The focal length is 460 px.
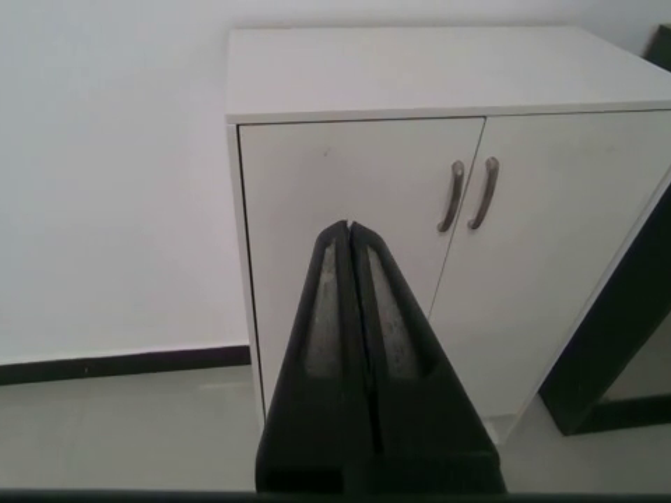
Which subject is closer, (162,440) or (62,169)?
(62,169)

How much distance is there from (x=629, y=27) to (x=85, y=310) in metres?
1.125

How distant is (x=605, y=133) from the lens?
521mm

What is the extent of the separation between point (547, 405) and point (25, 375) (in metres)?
1.233

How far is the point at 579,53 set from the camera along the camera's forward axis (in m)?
0.620

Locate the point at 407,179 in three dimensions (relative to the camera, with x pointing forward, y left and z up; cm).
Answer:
(50.8, -7.7, 7.9)

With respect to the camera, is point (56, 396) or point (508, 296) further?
point (56, 396)

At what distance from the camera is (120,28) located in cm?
62.1

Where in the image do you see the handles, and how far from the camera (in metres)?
[457,193], 0.525 metres

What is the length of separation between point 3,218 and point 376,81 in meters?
0.695

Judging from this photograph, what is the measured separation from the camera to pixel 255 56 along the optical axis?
54.9cm

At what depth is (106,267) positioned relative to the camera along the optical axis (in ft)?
2.904

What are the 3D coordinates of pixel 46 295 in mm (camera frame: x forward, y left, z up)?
(906, 590, -90)

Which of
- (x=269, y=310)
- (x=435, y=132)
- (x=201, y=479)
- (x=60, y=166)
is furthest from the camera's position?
(x=201, y=479)

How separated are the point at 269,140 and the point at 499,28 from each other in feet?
1.508

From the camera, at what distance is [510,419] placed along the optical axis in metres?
0.985

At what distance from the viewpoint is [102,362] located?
1051 millimetres

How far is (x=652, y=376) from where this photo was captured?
949mm
